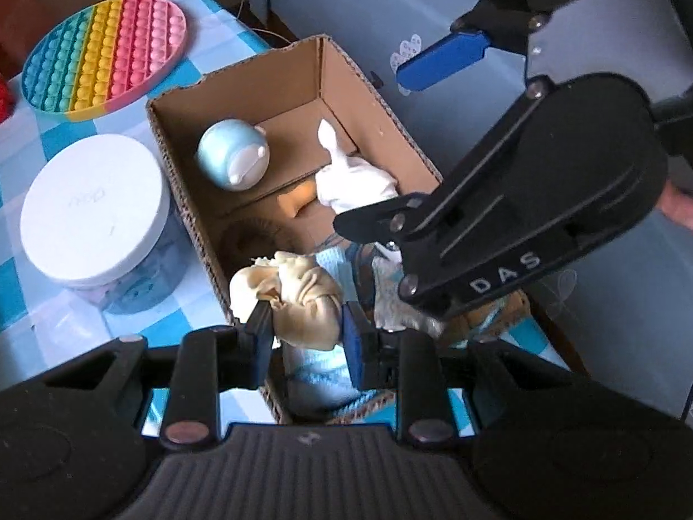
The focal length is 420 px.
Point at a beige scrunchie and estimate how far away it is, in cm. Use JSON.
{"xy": [303, 293], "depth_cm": 15.1}
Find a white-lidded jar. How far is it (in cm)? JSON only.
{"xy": [101, 227], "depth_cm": 21.2}
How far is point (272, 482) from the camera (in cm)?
4.8
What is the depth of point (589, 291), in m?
0.57
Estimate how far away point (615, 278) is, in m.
0.51
